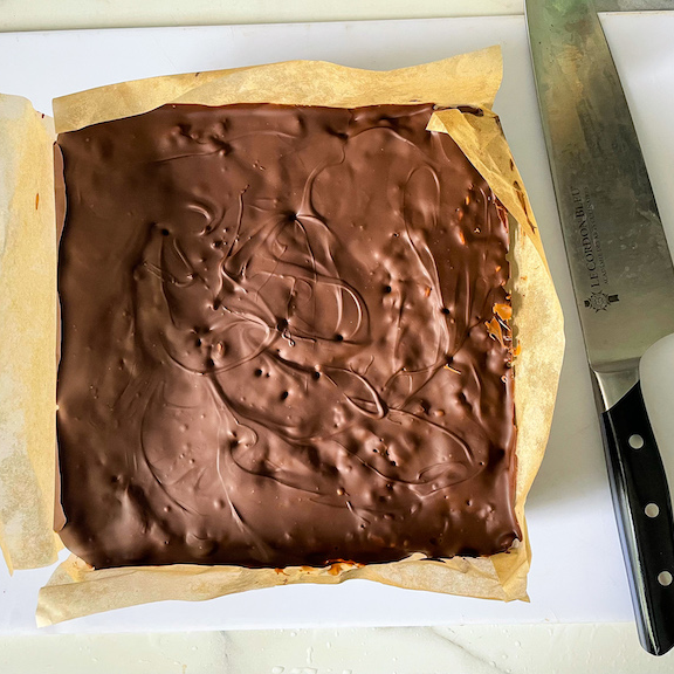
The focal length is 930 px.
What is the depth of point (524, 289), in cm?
41.8
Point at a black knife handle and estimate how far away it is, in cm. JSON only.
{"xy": [645, 524], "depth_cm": 41.7}
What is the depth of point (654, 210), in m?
0.434
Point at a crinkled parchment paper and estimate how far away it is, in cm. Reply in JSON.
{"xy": [36, 318], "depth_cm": 41.9}
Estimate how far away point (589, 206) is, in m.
0.431
